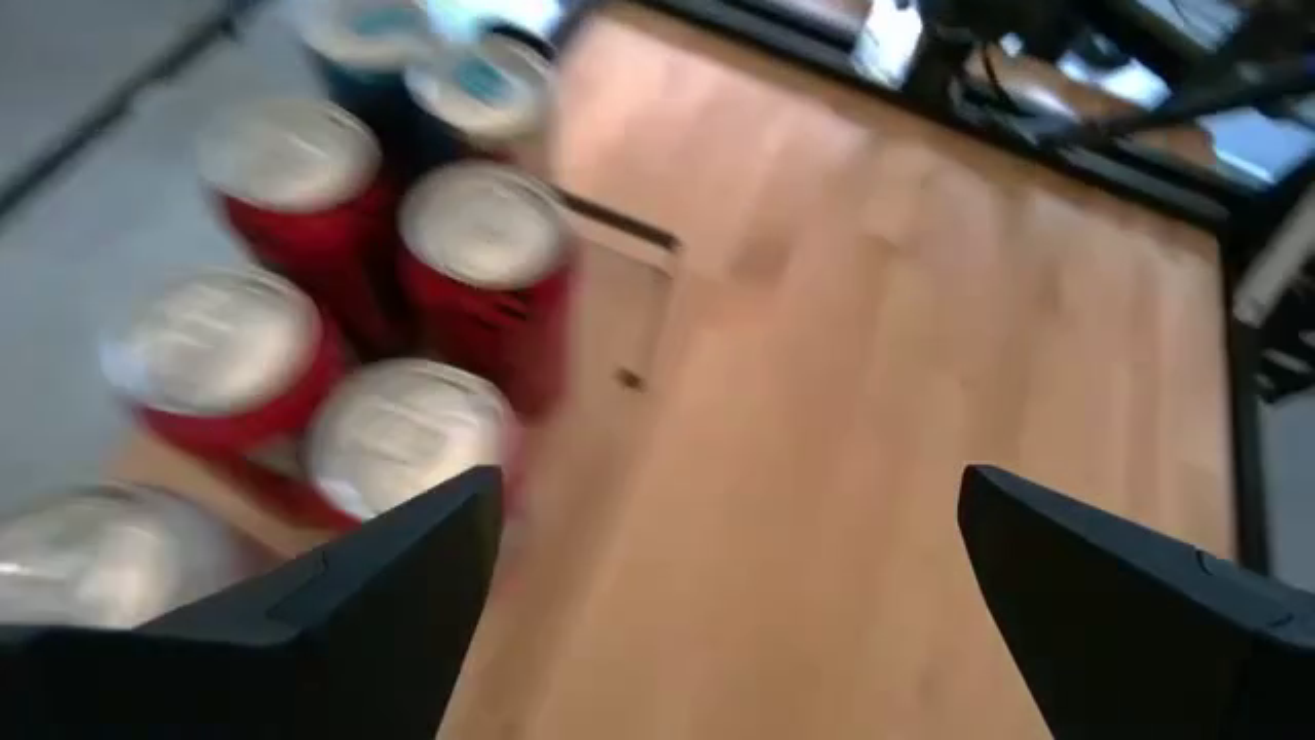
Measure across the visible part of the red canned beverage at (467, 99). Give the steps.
Physical span ≈ 5.2 cm
Opposite edges: (412, 95), (553, 107)
Span in pixels = √((553 − 412)² + (107 − 95)²) = 142 px
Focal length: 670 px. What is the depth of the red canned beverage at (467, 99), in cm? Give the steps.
Depth = focal length × physical span / span in pixels = 670 × 5.2 / 142 = 24.5 cm
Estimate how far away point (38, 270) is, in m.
1.380
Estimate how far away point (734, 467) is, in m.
0.505
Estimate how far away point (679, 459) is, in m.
0.501
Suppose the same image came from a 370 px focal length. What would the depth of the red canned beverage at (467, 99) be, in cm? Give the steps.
Depth = focal length × physical span / span in pixels = 370 × 5.2 / 142 = 13.5 cm
